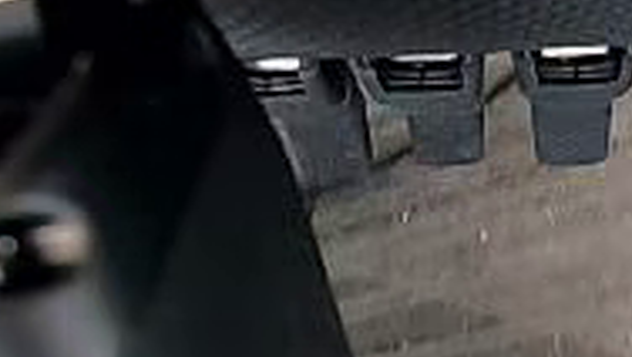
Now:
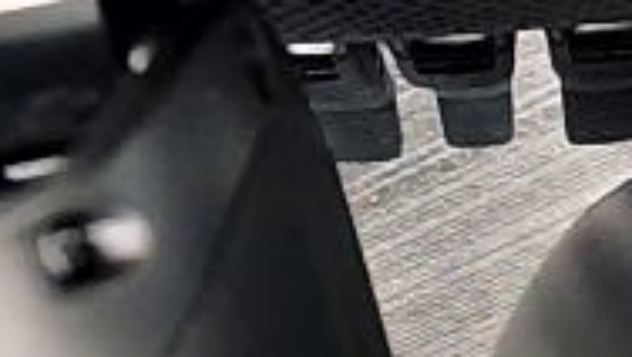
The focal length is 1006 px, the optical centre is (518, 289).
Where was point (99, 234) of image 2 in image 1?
moved
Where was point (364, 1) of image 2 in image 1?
on the gripper
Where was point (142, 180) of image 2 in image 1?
moved
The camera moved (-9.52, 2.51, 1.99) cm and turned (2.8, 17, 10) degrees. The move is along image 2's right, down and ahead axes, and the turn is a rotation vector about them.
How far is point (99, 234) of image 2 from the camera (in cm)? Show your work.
In image 1: it moved, so can't triangulate
Estimated depth ≈ 5.1 cm
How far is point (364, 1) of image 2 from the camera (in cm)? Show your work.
In image 1: it moves with the camera, so can't triangulate
Estimated depth ≈ 8.1 cm
